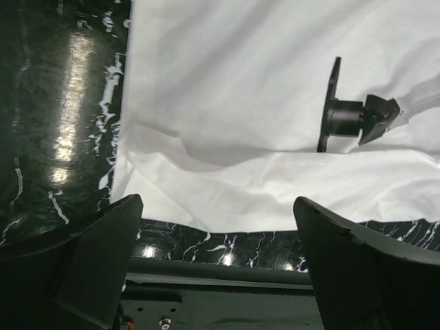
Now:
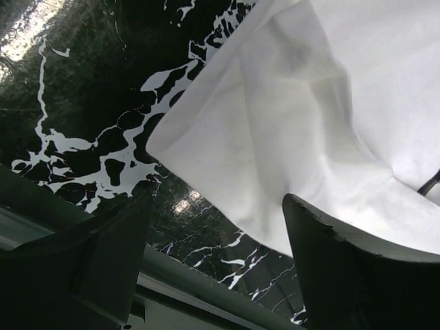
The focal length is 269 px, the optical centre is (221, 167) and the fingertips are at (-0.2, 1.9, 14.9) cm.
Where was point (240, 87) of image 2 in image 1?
[134, 169]
